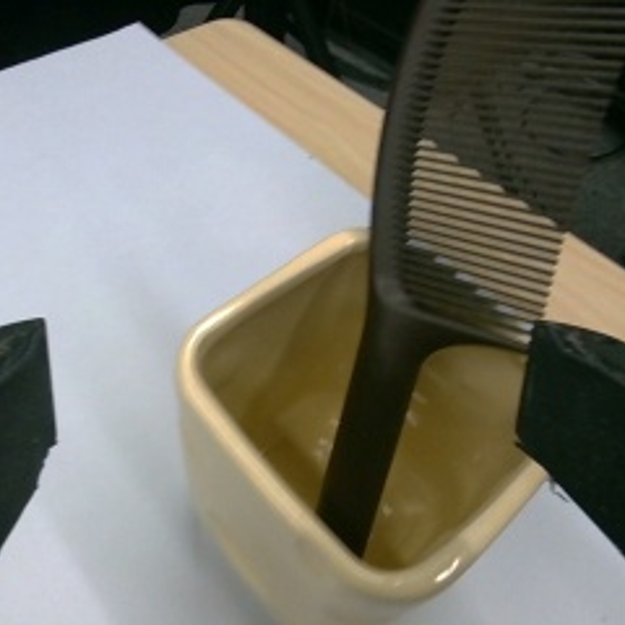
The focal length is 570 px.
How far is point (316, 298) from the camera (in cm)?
17.4
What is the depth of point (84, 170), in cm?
34.2
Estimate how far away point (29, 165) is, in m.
0.34
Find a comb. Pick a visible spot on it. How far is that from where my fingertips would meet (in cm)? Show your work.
Where the fingertips would meet: pixel (283, 345), depth ≈ 11.2 cm
Comb: pixel (509, 69), depth ≈ 11.7 cm
Forward = object depth - fingertip depth = 11.7 - 11.2 = 0.5 cm
Right of the fingertips ≈ 4.7 cm
Down from the fingertips ≈ -5.7 cm
Distance = √(forward² + right² + down²) = √(0.5² + 4.7² + (-5.7)²) = 7.4 cm
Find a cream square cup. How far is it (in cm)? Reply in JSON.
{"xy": [269, 355], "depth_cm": 18.6}
